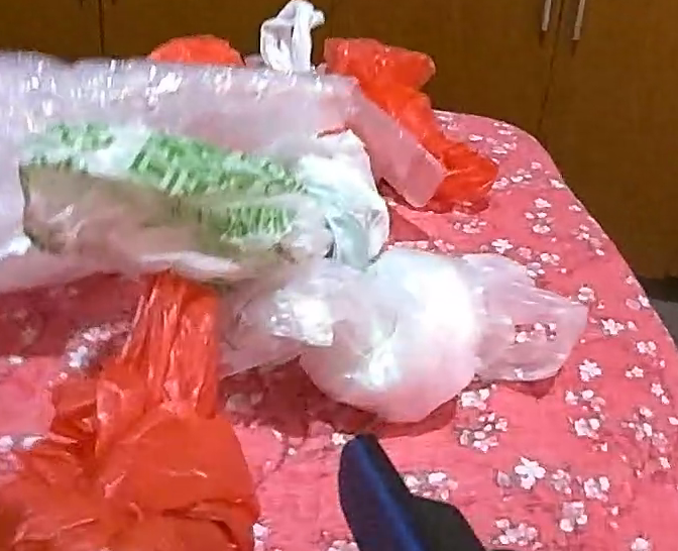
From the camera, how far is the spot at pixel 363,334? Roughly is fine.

19cm

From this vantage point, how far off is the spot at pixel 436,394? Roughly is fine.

20cm

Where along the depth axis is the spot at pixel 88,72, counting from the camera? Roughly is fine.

17cm

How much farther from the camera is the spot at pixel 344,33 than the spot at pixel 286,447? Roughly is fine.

75cm

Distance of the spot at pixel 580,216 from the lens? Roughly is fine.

36cm

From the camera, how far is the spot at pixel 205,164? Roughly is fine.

16cm

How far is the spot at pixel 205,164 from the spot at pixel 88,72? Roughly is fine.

5cm

